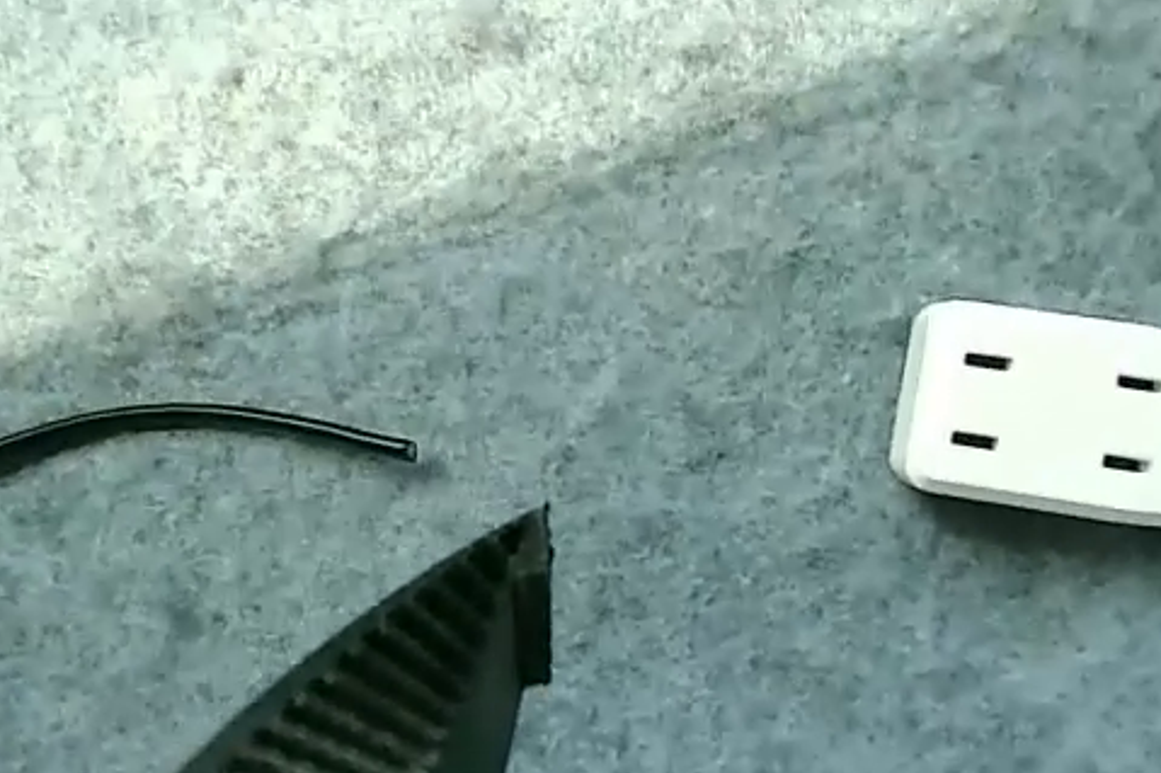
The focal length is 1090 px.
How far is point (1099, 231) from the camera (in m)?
0.180
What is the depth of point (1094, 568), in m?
0.179
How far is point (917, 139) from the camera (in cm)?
18.4
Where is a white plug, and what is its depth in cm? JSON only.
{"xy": [1125, 422], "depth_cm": 16.3}
